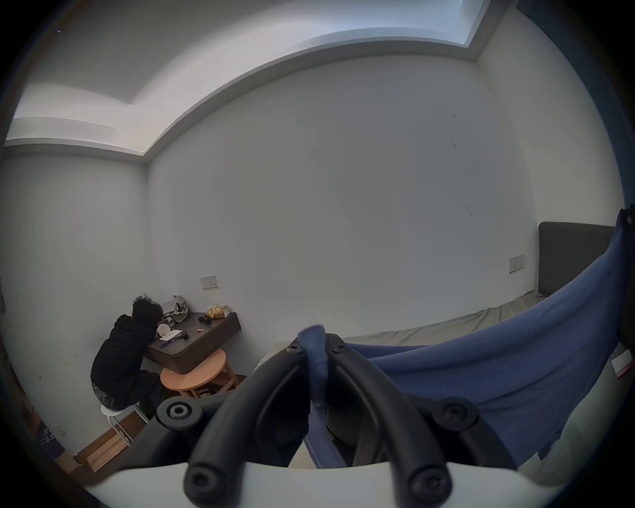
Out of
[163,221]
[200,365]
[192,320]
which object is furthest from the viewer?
[163,221]

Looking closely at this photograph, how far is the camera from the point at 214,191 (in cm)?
114.5

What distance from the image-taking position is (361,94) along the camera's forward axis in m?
0.86

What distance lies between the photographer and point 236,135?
3.457ft

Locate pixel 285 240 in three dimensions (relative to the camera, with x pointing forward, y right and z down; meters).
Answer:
(1.081, -0.189, -0.084)

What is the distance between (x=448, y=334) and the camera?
80.2 cm

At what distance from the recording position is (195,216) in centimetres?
120.8

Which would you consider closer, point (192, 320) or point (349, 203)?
point (349, 203)

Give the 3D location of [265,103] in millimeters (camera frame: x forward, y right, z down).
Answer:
(981, -359, -1040)

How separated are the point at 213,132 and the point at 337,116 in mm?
933

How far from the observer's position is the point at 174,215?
1262 mm

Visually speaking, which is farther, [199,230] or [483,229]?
[199,230]

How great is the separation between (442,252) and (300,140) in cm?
104.3

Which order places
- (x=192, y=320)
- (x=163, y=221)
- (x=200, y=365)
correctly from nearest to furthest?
(x=200, y=365) → (x=192, y=320) → (x=163, y=221)

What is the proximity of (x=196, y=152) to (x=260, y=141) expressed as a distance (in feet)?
1.99

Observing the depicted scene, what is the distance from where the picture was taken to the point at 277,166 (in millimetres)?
1029

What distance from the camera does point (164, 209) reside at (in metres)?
1.29

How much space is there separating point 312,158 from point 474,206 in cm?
98.9

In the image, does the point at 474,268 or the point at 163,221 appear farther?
the point at 163,221

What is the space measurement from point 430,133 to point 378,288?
0.97m

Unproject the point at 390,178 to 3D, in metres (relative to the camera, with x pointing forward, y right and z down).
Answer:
(0.911, 0.389, -0.413)

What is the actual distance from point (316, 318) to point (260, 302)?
382 mm

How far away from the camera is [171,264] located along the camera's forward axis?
1343mm
